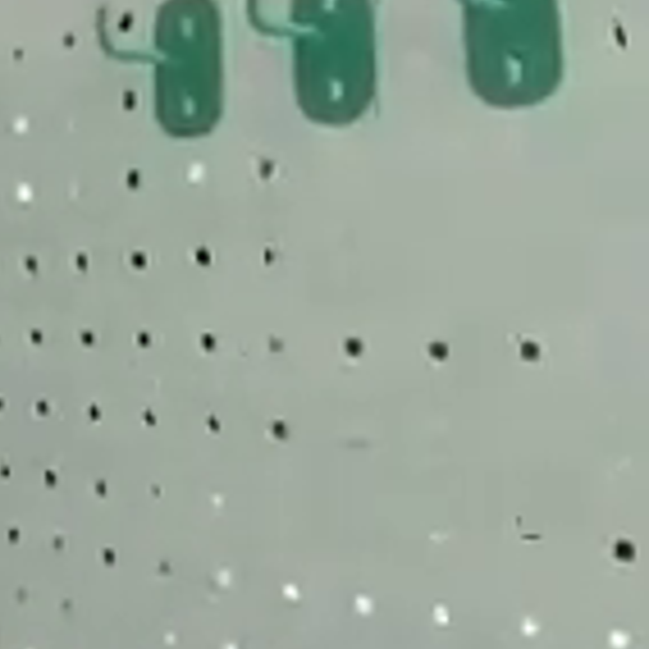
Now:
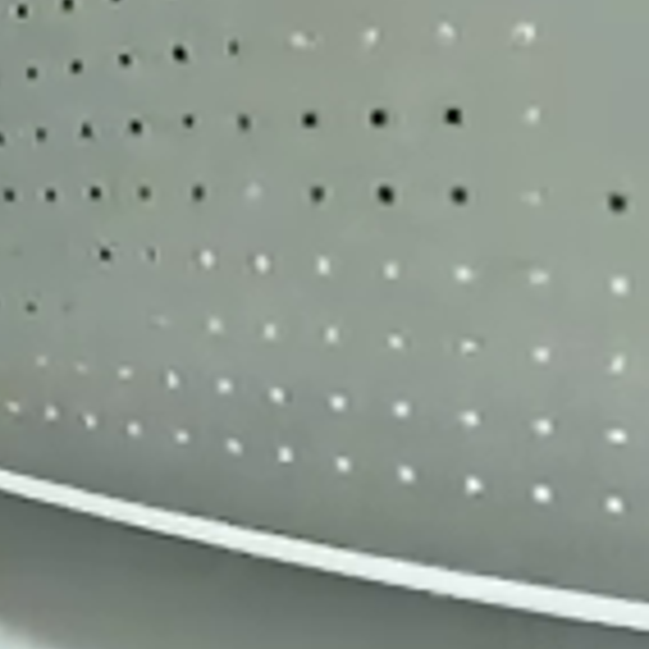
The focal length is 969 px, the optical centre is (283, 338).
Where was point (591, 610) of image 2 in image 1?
out of view
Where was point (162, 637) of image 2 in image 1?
out of view
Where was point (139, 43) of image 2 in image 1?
[165, 397]
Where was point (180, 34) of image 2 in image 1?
[213, 395]
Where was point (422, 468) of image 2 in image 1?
out of view
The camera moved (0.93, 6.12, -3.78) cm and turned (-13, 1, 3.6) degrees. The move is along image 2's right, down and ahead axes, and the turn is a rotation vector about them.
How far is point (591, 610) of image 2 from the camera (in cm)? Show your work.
Same point in image 1: out of view, so can't triangulate
Depth by eye ≈ 33.1 cm
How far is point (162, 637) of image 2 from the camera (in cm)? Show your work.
Same point in image 1: out of view, so can't triangulate
Depth by eye ≈ 35.5 cm
